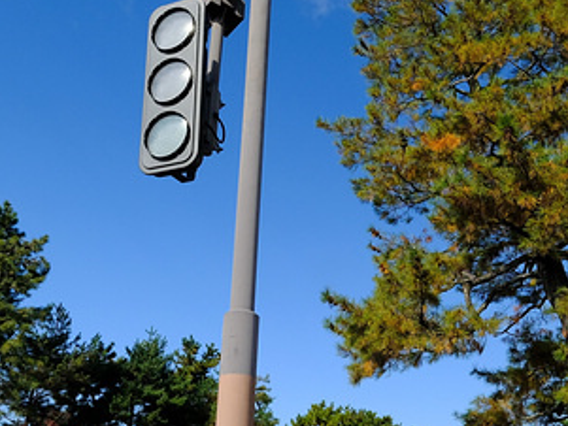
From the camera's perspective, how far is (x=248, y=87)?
12.7 feet

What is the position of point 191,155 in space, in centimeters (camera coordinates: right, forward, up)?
(-45, 344, 27)

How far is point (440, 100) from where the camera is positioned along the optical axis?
15.6 meters

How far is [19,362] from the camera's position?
3120 cm

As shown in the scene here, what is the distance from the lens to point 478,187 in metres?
12.5

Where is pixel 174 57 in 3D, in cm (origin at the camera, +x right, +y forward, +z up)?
(-58, 378, 81)

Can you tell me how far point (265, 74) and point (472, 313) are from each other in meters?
10.2

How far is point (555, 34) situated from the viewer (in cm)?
1470

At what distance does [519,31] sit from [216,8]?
12777 mm

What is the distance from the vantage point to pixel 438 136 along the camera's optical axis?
44.6 ft

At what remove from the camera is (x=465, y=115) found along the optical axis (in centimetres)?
1329

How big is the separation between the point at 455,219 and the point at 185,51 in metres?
10.2

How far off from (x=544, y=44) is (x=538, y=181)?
3.88m

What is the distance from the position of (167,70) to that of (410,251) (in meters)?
10.4

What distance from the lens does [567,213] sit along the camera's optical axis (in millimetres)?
12022

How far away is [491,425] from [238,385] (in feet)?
39.3

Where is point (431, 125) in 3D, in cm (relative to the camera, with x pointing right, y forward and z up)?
(299, 1391, 172)

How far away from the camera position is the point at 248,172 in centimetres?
370
